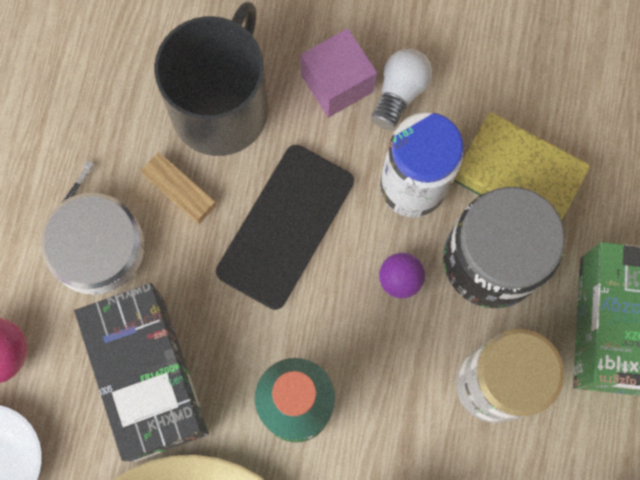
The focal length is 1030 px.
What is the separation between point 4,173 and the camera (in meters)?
0.931

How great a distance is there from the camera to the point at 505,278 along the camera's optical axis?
81.4cm

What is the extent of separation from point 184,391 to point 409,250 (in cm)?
24.0

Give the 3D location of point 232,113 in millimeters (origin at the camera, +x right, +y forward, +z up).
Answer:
(-71, 838, 103)

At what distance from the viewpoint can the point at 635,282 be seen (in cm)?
84.5

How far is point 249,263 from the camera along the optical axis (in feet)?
2.978

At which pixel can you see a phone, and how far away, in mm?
(285,227), 915 mm

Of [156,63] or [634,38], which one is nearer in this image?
[156,63]

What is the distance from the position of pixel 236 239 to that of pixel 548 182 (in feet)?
0.916

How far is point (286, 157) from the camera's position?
929 mm

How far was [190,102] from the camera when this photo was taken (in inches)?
37.14

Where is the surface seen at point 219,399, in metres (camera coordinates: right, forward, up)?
(-0.087, 0.890, -0.138)

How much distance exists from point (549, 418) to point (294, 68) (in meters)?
0.389

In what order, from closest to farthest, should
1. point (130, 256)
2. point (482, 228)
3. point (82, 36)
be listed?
point (482, 228)
point (130, 256)
point (82, 36)

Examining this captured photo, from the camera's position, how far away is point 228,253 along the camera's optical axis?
0.909m

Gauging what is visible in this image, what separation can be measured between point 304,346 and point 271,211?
123mm

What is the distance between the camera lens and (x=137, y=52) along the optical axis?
95.7 centimetres

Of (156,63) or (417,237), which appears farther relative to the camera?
(417,237)
